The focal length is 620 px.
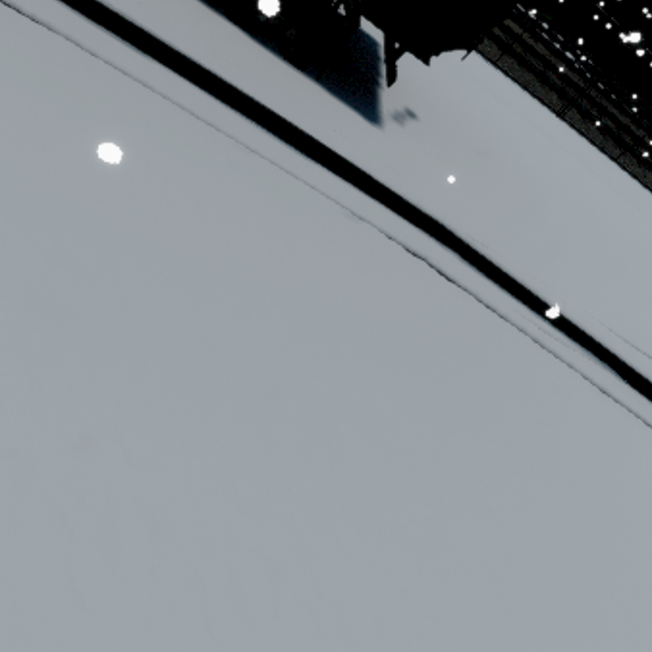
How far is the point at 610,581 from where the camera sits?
4916mm

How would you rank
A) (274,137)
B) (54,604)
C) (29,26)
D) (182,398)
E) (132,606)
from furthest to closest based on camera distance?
(274,137) → (29,26) → (182,398) → (132,606) → (54,604)

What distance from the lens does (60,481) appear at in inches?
107

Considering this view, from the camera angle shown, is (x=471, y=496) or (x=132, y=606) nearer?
(x=132, y=606)

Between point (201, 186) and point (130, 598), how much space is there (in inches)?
111

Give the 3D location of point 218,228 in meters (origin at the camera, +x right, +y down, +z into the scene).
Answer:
(-0.78, -0.72, 4.34)

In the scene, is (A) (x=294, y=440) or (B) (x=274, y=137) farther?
(B) (x=274, y=137)

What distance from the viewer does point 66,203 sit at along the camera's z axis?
11.7ft

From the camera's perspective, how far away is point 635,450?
644 centimetres

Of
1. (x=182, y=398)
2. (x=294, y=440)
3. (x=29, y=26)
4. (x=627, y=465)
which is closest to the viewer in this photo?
(x=182, y=398)

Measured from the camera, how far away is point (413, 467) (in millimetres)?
4232

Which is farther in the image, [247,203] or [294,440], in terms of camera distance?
[247,203]

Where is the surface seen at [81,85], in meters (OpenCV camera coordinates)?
(-1.82, -1.79, 4.26)

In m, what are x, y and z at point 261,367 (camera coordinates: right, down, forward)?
(-0.41, 0.23, 3.85)

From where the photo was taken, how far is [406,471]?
4.17 meters

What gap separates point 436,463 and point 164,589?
2.17 meters

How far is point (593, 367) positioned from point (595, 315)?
0.64 m

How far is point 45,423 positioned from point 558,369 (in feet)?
16.7

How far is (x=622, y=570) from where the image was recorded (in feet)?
16.7

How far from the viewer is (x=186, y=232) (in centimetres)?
410

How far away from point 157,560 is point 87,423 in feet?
2.26

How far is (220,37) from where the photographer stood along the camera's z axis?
5513 millimetres

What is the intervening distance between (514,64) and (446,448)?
11.9m
